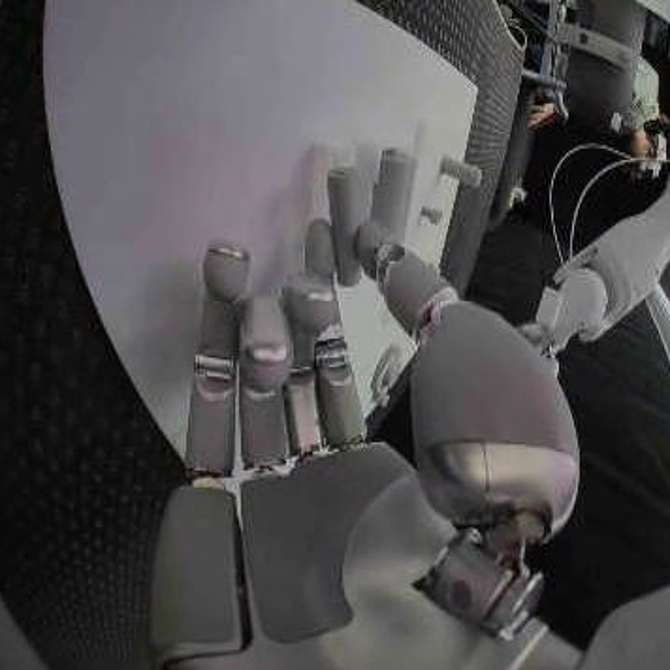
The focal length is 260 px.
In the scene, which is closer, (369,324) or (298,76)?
(298,76)

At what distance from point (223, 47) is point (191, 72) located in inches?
0.57

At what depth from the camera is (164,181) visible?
75 millimetres

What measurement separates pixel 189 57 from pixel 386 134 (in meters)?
0.13

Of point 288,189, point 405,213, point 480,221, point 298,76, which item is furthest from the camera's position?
point 480,221

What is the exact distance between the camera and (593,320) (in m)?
0.23

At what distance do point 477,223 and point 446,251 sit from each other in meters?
0.20

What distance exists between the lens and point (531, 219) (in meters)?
1.64

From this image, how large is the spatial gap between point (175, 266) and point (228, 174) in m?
0.04

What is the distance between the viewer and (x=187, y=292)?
102 mm

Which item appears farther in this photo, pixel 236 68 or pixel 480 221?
pixel 480 221

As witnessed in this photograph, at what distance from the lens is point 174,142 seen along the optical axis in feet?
0.23

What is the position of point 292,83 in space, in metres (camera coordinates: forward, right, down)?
(0.090, -0.022, -0.090)

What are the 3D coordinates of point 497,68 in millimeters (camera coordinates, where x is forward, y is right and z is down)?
(252, 253, -341)

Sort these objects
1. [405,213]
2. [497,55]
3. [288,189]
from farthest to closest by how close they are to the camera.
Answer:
[497,55], [405,213], [288,189]

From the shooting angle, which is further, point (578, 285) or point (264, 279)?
point (578, 285)

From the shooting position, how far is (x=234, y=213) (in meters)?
0.10

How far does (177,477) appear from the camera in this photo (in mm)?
143

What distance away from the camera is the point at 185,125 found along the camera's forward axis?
7.0cm

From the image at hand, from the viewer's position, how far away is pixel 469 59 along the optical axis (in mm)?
188

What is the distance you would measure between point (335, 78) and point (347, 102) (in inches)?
0.58

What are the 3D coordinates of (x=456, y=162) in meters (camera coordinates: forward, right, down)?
(0.207, 0.120, -0.138)

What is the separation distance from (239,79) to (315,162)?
2.15 inches
